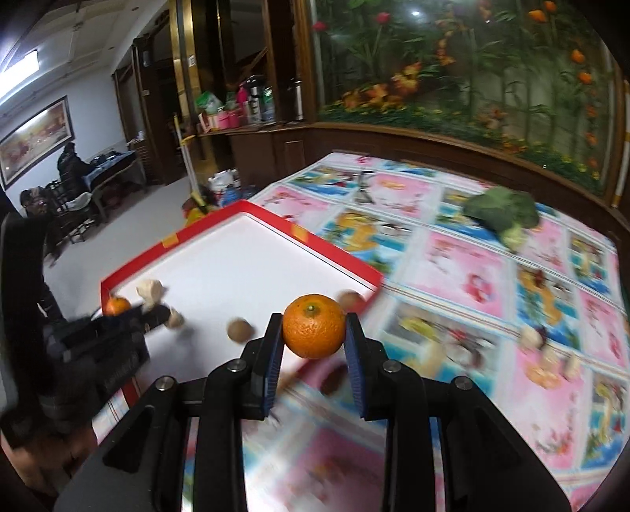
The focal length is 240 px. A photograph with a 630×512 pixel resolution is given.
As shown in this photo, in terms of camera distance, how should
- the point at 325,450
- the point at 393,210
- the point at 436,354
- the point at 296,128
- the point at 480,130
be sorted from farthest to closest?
the point at 296,128
the point at 480,130
the point at 393,210
the point at 436,354
the point at 325,450

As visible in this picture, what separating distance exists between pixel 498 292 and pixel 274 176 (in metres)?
1.408

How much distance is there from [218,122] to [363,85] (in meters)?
1.060

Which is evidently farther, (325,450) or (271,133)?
(271,133)

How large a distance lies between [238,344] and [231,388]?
0.147 meters

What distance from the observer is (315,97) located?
3.781 ft

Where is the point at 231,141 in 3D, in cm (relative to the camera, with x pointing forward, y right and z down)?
(145.3, -55.2, -81.1)

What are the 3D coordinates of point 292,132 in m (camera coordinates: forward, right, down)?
(1.259, -0.114, -0.736)

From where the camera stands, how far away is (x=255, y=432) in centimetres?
14.5

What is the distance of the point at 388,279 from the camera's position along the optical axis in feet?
0.837

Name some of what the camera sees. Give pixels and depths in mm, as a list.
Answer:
- leafy vegetable (502, 211): 268 mm

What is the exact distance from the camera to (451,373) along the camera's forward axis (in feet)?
0.536

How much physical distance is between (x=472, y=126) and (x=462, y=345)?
1133mm

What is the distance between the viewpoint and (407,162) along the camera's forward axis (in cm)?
105.7

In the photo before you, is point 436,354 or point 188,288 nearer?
point 436,354

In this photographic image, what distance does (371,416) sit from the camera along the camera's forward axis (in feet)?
0.203

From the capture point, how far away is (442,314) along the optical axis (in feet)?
0.694

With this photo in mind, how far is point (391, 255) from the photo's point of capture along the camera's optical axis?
0.286 metres
